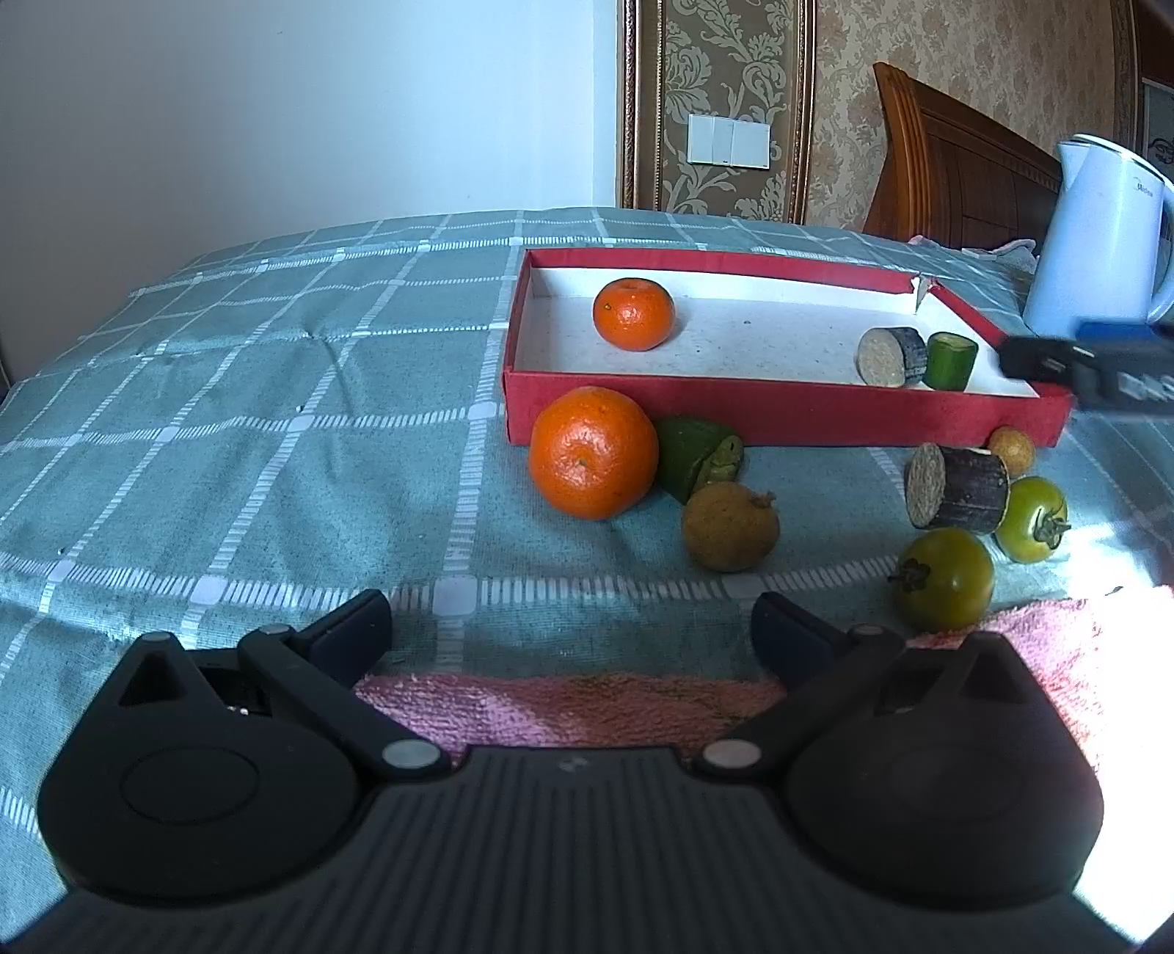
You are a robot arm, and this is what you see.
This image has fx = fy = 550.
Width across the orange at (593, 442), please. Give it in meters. ~0.041 meters.
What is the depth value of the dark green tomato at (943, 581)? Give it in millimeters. ~128 millimeters.
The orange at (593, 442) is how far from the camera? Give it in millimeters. ~169 millimeters.
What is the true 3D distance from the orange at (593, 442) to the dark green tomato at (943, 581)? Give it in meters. ~0.116 meters.
